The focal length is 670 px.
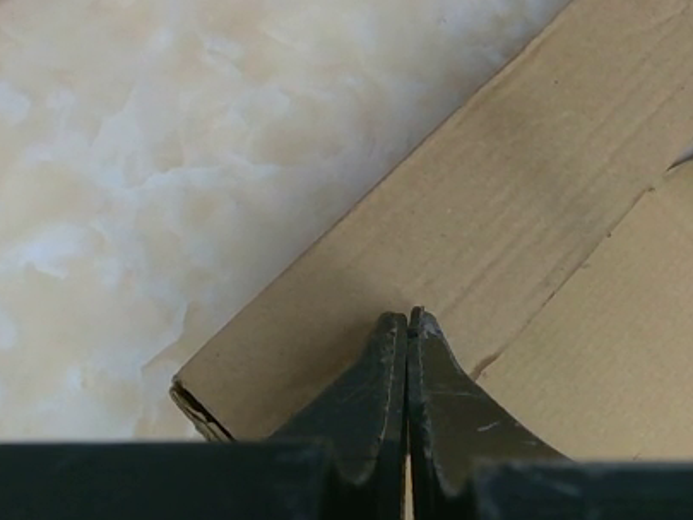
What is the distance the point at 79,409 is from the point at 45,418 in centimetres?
1.1

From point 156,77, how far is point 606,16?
0.519 feet

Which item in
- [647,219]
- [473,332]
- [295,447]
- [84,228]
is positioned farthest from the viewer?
[647,219]

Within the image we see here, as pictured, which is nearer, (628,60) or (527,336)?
(628,60)

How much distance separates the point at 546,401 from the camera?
24.2 centimetres

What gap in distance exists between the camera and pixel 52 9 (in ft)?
0.81

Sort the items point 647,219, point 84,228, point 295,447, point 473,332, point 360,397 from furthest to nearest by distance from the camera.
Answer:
1. point 647,219
2. point 84,228
3. point 473,332
4. point 360,397
5. point 295,447

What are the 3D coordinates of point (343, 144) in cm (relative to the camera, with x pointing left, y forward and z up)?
(0.1, 25.2, 4.4)

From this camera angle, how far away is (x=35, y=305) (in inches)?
9.07

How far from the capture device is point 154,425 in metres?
0.23

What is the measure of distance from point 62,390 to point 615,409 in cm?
19.5

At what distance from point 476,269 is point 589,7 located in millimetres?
79

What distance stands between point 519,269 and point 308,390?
57 mm

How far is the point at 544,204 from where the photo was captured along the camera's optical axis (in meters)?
0.16

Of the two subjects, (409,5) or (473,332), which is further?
(409,5)

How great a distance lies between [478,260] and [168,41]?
15.8 centimetres

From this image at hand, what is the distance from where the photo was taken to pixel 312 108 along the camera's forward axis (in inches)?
9.97

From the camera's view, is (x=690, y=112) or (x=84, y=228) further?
(x=84, y=228)

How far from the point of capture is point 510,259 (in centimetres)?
15.7

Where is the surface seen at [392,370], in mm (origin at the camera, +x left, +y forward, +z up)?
(-8, 108, -18)

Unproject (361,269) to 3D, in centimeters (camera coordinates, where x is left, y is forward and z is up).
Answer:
(-0.4, 15.1, -0.2)

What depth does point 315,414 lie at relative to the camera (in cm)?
9.0

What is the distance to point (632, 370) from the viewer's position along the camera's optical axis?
24.8 cm
